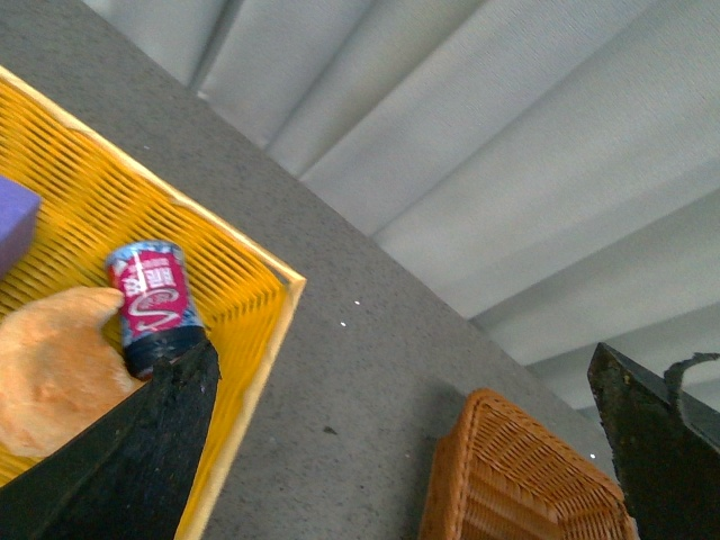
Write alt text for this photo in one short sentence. A robot gripper hovers over a dark speckled surface with two baskets, one of them yellow and holding a few items.
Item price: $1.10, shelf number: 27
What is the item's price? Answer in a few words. $1.10
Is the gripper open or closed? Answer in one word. Open
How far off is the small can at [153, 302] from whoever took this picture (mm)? 265 millimetres
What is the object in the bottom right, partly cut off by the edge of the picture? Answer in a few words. A brown woven basket
